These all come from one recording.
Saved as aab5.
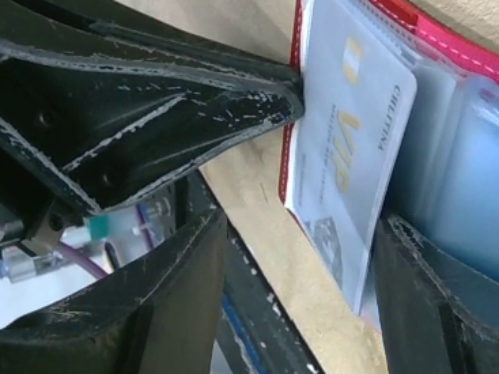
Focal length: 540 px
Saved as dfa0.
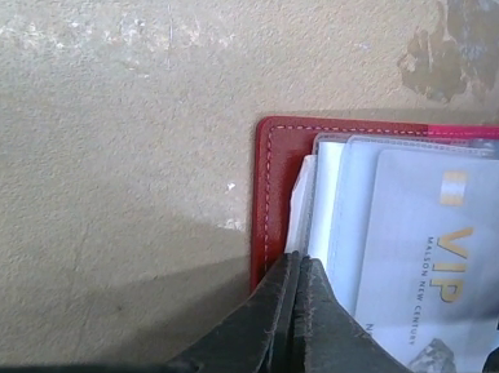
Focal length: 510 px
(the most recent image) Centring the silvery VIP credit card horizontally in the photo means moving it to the left.
